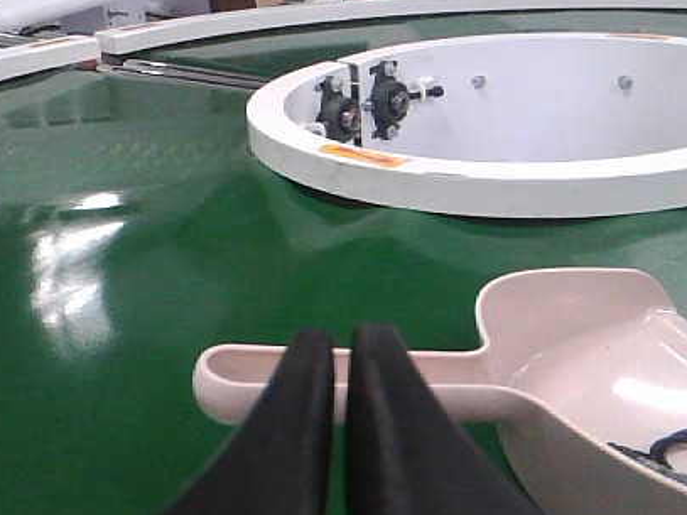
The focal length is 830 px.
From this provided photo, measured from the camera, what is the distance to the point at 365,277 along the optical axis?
56.7cm

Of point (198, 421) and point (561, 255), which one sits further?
point (561, 255)

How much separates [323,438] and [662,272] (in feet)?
1.611

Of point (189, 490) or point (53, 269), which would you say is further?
point (53, 269)

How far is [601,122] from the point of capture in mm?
1133

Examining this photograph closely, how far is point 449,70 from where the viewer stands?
114.3 centimetres

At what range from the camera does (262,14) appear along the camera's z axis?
1553mm

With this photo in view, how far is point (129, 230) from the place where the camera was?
664 mm

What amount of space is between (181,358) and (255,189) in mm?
271

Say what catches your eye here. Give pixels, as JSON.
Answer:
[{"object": "dustpan handle", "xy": [250, 380]}]

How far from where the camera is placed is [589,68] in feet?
3.703

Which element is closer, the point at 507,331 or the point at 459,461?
the point at 459,461

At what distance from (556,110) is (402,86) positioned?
22.7 centimetres

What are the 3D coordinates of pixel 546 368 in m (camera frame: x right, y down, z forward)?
(0.106, 0.058, 0.449)

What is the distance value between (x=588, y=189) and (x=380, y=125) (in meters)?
0.514

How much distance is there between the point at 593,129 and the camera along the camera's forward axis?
1.138 meters

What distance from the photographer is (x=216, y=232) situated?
65.1 cm

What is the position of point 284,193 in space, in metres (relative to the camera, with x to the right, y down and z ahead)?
(-0.052, -0.056, 0.721)
